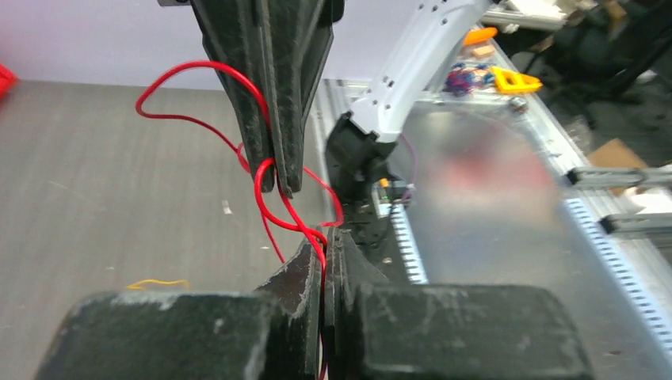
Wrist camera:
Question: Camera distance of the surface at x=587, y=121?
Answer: Around 96.3 in.

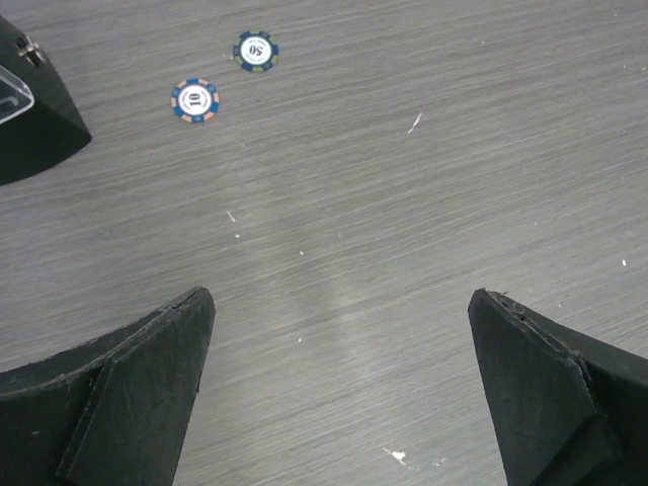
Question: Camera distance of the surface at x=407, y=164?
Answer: Around 15.6 in.

